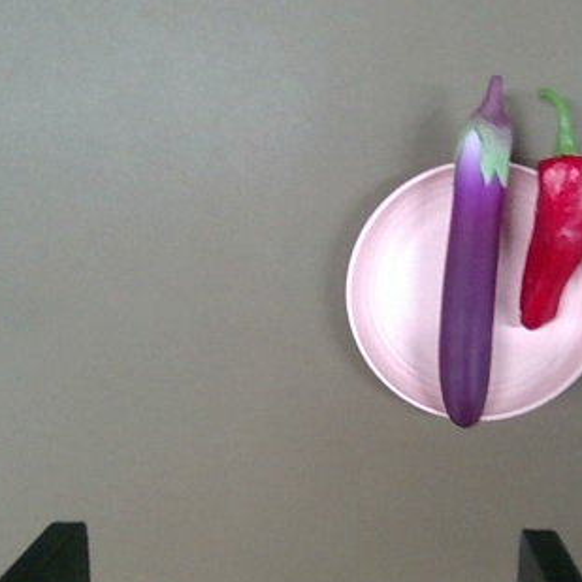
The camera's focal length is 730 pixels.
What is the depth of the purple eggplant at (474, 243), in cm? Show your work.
True size ≈ 24.6 cm
Edges: (457, 424), (490, 79)
Size in the image = √((490 − 457)² + (424 − 79)²) = 347 px
Distance = focal length × true size ÷ size in the image = 730 × 24.6 ÷ 347 = 51.8 cm
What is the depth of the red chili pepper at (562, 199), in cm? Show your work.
True size ≈ 14.1 cm
Edges: (552, 319), (570, 124)
Size in the image = √((570 − 552)² + (319 − 124)²) = 196 px
Distance = focal length × true size ÷ size in the image = 730 × 14.1 ÷ 196 = 52.5 cm
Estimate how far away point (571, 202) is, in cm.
49.7
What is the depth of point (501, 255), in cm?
55.7
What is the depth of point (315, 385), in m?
0.597
